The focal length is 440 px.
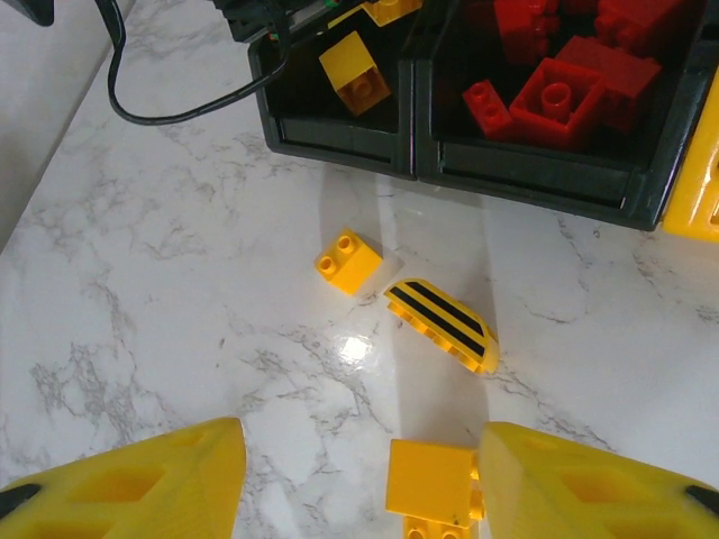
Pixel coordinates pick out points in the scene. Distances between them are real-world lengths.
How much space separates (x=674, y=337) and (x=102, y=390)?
0.389 meters

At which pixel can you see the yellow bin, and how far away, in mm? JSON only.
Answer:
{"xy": [698, 190], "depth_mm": 172}

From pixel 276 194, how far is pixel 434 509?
23.8 centimetres

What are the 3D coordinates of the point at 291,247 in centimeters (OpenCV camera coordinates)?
(-4.8, -1.8, 31.5)

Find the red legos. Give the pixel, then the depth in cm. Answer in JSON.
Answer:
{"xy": [562, 90], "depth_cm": 21.5}

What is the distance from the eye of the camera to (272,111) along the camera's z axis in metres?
0.296

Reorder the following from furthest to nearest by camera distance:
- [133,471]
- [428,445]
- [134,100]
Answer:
[134,100], [428,445], [133,471]

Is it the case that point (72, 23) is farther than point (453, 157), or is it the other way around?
point (72, 23)

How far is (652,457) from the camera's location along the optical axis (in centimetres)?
19.1

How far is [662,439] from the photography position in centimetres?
19.1

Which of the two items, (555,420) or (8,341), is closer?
(555,420)

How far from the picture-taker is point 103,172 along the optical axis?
45.5 centimetres

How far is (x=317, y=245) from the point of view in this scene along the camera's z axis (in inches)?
12.04

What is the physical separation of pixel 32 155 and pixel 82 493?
2.124ft

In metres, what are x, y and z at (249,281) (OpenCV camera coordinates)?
(-0.080, 0.006, 0.322)

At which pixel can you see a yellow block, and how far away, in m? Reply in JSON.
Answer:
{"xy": [433, 483], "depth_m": 0.196}

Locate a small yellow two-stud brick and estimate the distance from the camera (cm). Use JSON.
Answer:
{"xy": [348, 261], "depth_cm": 25.6}

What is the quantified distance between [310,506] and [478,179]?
203 millimetres

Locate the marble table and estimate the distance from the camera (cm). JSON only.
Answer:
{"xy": [169, 281], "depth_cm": 36.0}

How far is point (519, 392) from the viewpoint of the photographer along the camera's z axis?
22.2 cm

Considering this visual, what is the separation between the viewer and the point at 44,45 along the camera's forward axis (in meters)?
0.539

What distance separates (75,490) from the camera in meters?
0.063
